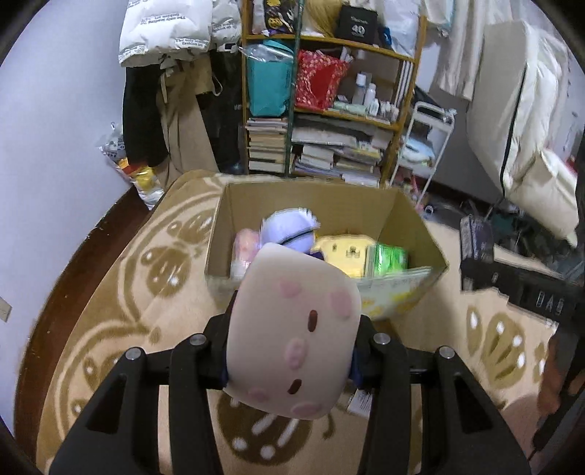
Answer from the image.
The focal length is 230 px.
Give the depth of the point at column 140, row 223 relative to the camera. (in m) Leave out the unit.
0.996
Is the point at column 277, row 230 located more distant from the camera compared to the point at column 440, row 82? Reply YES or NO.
NO
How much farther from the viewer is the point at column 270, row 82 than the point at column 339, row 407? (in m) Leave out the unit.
0.505
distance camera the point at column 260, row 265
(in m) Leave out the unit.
0.085
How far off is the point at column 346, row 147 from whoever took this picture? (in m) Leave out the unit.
0.944
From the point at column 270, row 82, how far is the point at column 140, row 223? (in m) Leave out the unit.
0.921
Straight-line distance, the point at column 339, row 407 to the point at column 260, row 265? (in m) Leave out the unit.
0.229
